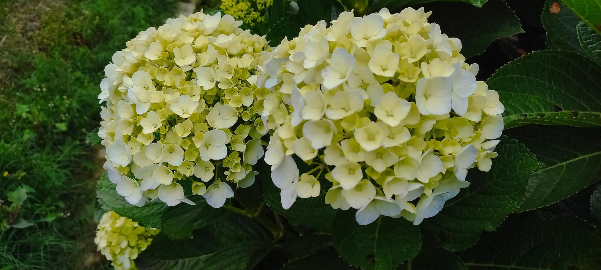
What depth does the camera see the green leaf at 484,198 at?
1) 78.8 cm
2) 37.5 cm
-> 2)
